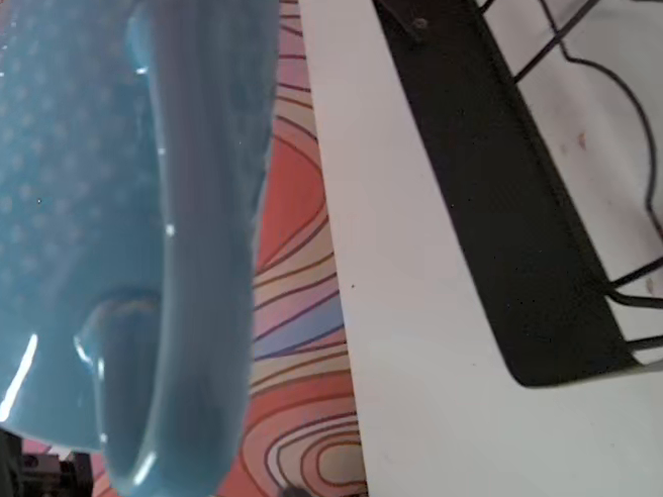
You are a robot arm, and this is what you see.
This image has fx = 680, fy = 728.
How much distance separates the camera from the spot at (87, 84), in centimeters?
11.9 centimeters

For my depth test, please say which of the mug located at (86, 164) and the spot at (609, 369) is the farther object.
the spot at (609, 369)

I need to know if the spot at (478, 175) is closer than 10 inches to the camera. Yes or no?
no

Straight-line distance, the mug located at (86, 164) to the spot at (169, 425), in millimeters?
48 millimeters

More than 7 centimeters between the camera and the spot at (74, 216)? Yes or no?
yes

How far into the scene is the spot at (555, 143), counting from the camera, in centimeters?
34.1 centimeters

